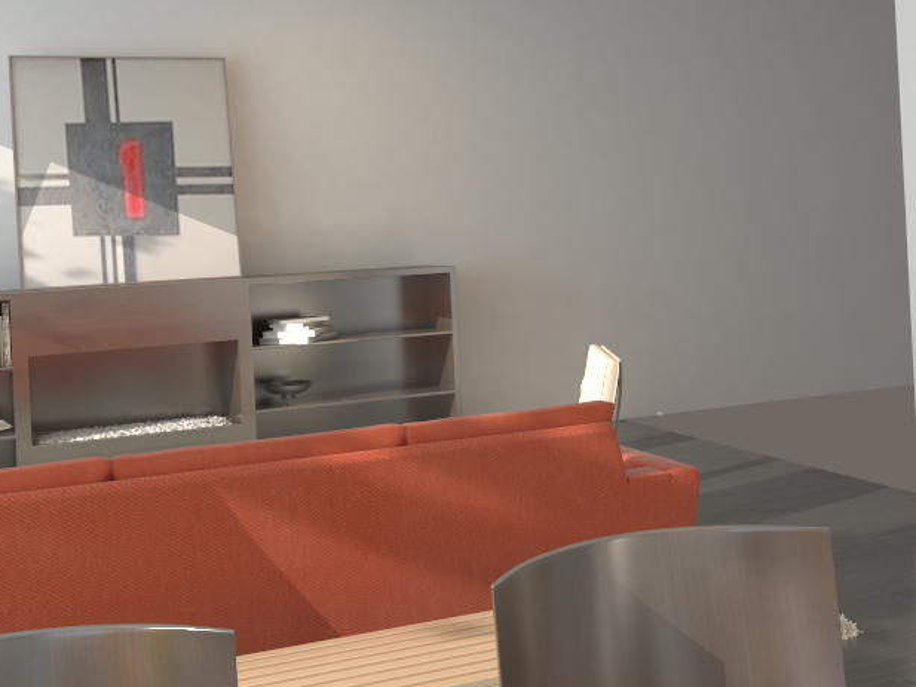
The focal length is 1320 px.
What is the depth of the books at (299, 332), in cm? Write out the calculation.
Opposite edges: (262, 333), (337, 333)
Real size ≈ 44.1 cm
Apparent size = 337 - 262 = 75 px
Depth = focal length * real size / apparent size = 1320 * 44.1 / 75 = 776.2 cm
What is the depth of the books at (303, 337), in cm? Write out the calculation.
Opposite edges: (262, 336), (336, 336)
Real size ≈ 44.2 cm
Apparent size = 336 - 262 = 74 px
Depth = focal length * real size / apparent size = 1320 * 44.2 / 74 = 788.4 cm
